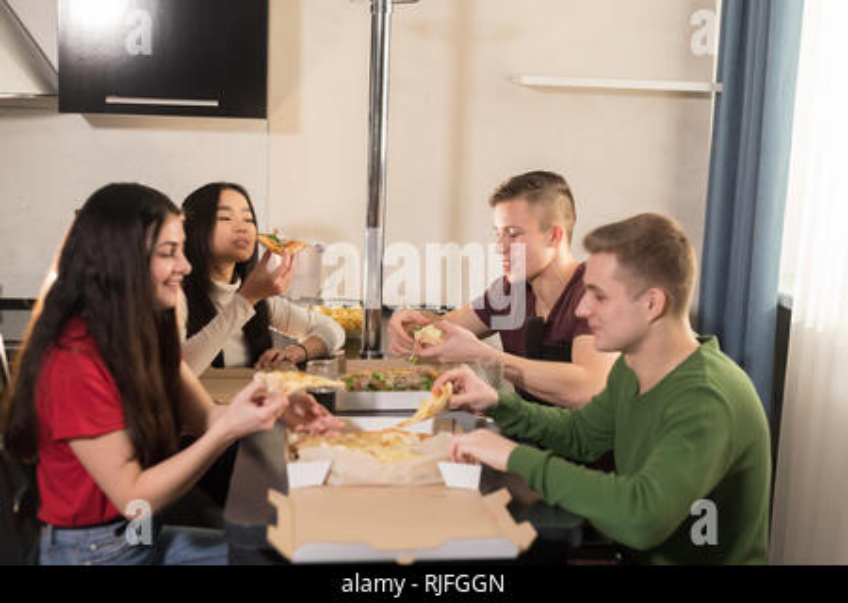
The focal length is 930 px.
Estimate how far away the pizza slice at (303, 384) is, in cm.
174.4
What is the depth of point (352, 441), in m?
1.567
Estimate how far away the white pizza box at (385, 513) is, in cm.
127.7
